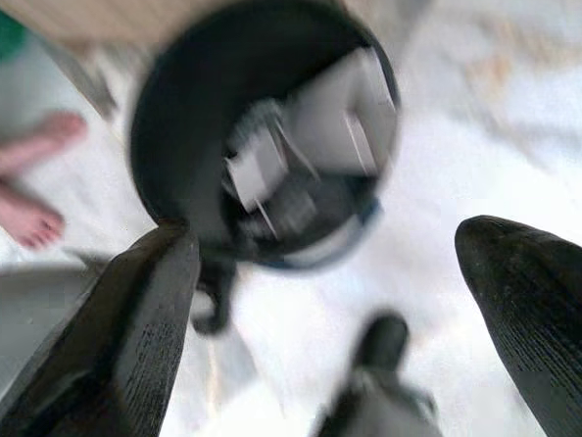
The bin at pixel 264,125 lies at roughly 0.63 meters from the camera.
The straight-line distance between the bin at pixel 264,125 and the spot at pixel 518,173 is 0.40 meters.
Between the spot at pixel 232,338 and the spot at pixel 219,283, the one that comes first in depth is the spot at pixel 219,283.
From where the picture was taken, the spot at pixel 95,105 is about 0.81 meters away.
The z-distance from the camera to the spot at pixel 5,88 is 0.87 meters.
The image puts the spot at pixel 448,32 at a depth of 0.64 meters.
